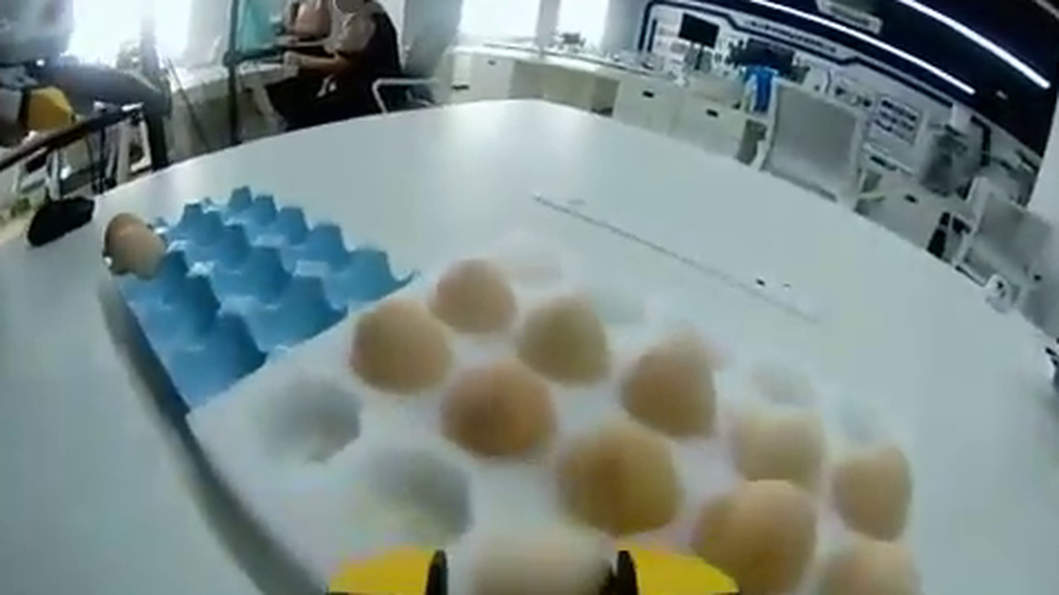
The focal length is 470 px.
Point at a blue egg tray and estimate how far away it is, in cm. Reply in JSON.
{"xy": [251, 280], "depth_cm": 23.6}
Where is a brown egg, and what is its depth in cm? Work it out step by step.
Location: (400, 354)
Opposite edges: (351, 345), (449, 345)
Size in the image = 449 - 351 = 98 px
True size ≈ 4.2 cm
Distance = focal length * true size / size in the image = 470 * 4.2 / 98 = 20.1 cm
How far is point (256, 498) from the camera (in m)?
0.13
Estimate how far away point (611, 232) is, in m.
0.42
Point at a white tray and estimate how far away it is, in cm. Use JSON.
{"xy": [340, 469], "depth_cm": 14.6}
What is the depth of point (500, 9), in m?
4.84
